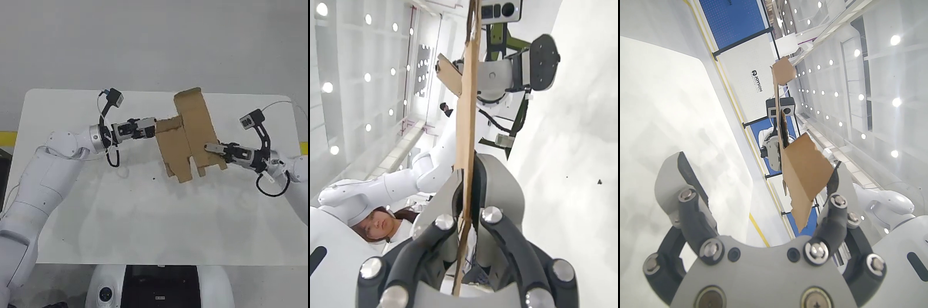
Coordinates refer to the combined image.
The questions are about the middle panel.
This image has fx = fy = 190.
So how far away from us is the spot at column 438, row 274 in this picture? A rough figure will do.
=> 0.08 meters.
Is it the spot at column 317, row 47 or the spot at column 363, row 205 that's farther from the camera?
=> The spot at column 317, row 47.
Is the spot at column 594, row 148 more in the foreground than the spot at column 385, row 44? Answer yes or no.
=> Yes.
farther from camera: the spot at column 547, row 272 than the spot at column 531, row 104? Answer yes or no.
=> No.
need distance the spot at column 531, row 104 to the spot at column 594, row 148
A rough figure will do.
=> 0.36 meters.
Work out how far the spot at column 438, row 274 is from the spot at column 317, row 47. A rough figure will do.
=> 5.49 meters.
How far from the spot at column 385, row 44 is the spot at column 547, row 272? A rough figure will do.
=> 6.84 meters.
